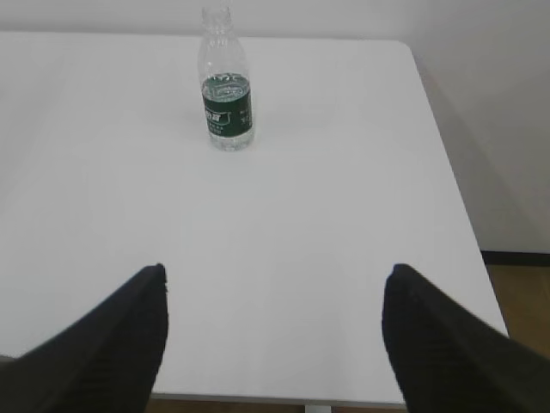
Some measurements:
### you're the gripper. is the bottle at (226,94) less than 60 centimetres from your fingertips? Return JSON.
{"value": true}

